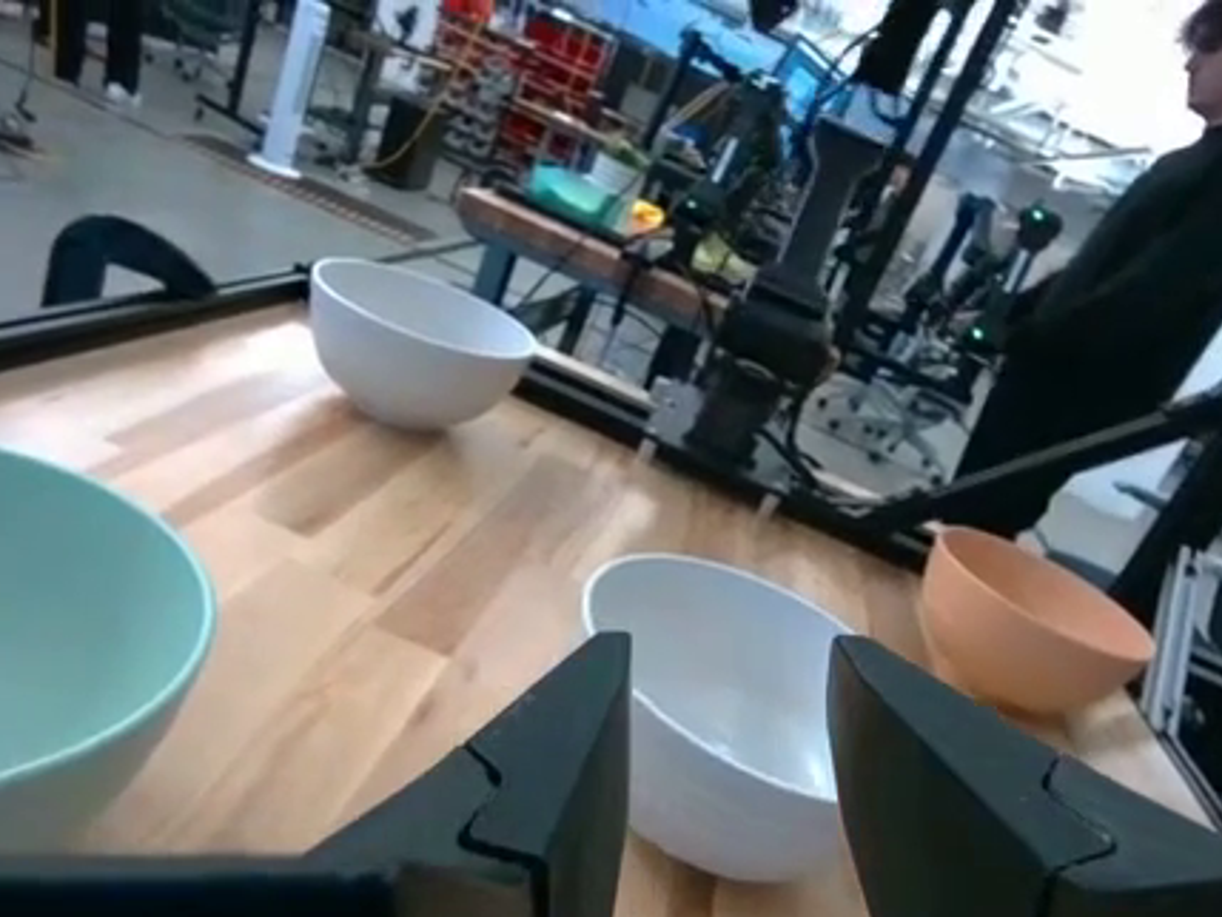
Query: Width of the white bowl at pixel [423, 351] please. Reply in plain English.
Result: To fit around the white bowl at pixel [423, 351], the fingers should spread 130 mm.
